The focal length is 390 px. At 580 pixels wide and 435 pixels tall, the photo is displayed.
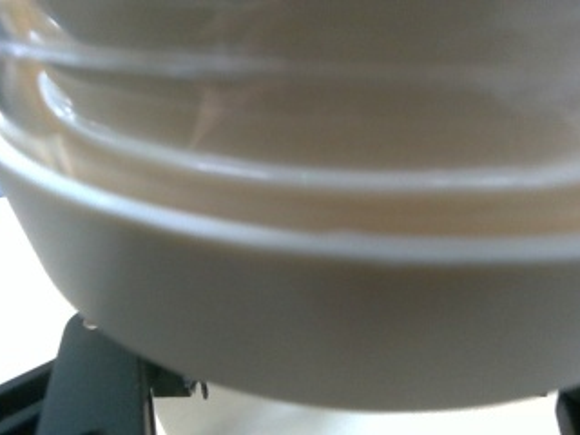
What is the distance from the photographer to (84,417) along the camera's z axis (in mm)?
51

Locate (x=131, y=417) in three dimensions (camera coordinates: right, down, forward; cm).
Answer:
(-2.1, 2.6, 5.1)

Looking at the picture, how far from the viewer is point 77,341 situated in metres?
0.064

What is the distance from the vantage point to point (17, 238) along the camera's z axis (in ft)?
1.178

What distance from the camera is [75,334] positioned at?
0.066 meters

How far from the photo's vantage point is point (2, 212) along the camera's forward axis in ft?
1.306

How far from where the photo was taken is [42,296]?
29.2 cm

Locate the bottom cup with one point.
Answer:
(350, 334)

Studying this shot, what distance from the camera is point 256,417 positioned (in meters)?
0.183

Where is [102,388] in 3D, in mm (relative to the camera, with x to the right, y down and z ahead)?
(-26, 24, 56)

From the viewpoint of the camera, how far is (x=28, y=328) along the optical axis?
0.267 meters
